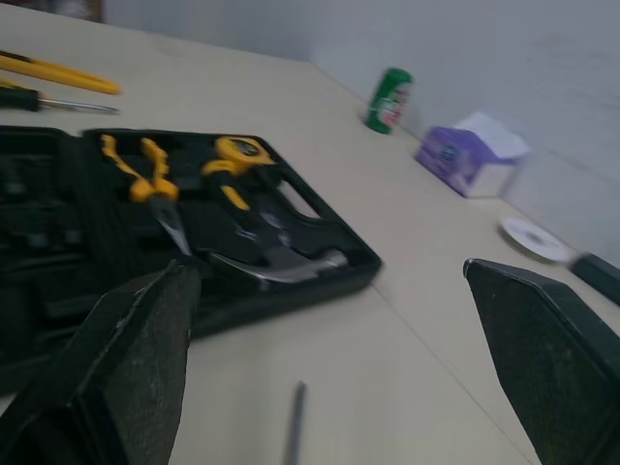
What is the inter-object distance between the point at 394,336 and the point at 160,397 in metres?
0.244

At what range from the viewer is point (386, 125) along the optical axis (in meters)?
0.699

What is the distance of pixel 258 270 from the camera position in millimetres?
267

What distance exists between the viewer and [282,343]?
0.252 m

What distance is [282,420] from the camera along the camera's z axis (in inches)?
8.23

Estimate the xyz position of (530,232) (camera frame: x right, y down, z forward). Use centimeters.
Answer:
(31.2, 0.0, 53.4)

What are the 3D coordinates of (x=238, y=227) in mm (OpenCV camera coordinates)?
(-58, -4, 302)

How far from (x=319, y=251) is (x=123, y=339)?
0.260 metres

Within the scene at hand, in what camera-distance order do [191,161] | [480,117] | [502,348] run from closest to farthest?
[502,348], [191,161], [480,117]

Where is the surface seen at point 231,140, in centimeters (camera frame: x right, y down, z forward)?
(-8.7, -9.9, 40.9)

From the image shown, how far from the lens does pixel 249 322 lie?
0.254 meters

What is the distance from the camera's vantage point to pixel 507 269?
0.279ft

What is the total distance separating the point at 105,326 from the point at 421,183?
21.84 inches

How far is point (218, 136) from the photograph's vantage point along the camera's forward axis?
0.413 m

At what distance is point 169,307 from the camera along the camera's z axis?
78mm

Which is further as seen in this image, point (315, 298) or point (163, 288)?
point (315, 298)

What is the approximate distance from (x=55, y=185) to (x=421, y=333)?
306mm

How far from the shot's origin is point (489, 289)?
8.9 cm

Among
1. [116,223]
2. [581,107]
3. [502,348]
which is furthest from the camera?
[581,107]

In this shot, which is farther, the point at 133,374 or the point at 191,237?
the point at 191,237

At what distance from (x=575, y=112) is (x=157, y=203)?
0.572 metres

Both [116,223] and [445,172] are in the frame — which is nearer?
[116,223]

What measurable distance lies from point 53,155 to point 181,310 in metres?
0.309
